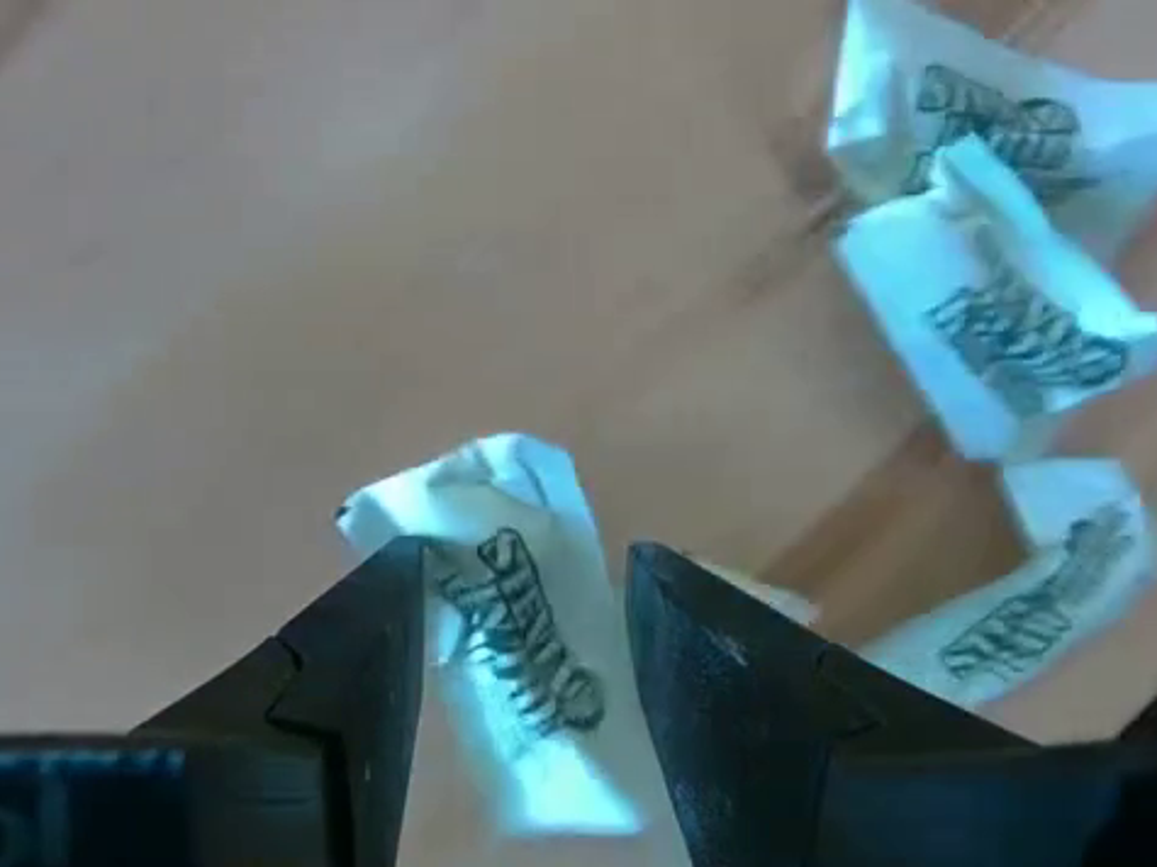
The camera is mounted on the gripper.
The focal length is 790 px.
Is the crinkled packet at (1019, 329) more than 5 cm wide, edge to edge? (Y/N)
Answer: N.
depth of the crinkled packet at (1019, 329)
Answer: About 11.7 cm.
